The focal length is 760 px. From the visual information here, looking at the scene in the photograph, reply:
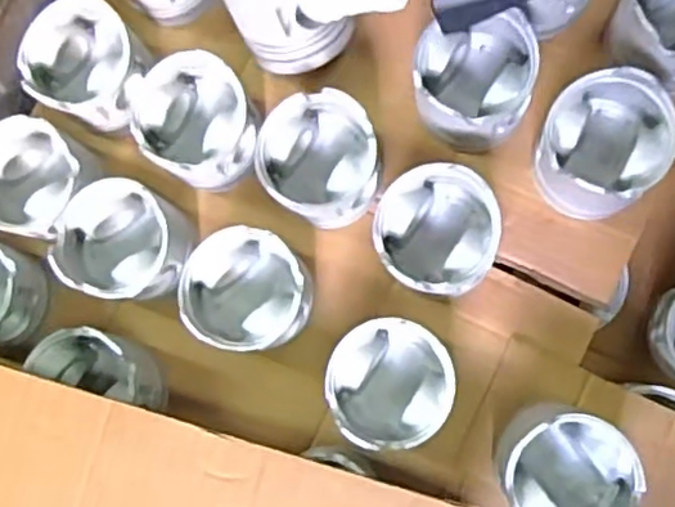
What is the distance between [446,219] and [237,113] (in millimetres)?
185

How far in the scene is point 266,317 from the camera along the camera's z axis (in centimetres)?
56.9

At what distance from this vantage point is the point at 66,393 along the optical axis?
526mm

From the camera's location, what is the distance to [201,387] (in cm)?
63.3

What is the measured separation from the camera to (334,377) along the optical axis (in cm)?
56.2

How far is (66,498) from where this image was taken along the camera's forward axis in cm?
52.4

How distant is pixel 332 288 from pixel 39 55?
30.3 cm

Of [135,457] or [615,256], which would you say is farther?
[615,256]

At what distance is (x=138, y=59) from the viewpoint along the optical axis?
63.1 centimetres

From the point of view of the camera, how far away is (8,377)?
52.6 centimetres

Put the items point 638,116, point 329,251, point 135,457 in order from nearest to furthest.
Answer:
1. point 135,457
2. point 638,116
3. point 329,251

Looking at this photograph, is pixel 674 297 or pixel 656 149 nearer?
pixel 656 149

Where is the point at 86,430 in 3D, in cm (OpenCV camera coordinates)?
(-17.3, 12.2, 52.4)

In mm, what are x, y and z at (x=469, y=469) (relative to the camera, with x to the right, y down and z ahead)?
(104, 170, 599)

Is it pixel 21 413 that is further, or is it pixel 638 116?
pixel 638 116

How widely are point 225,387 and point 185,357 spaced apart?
0.141 ft

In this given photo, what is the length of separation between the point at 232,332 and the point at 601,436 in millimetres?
285

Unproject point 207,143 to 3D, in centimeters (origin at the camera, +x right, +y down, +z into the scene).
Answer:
(-10.2, -8.6, 59.6)

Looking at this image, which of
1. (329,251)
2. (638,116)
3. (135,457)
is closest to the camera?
(135,457)

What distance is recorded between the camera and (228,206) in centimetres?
65.2

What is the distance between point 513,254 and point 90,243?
348 millimetres

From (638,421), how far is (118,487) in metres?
0.392

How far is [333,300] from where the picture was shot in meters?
0.630
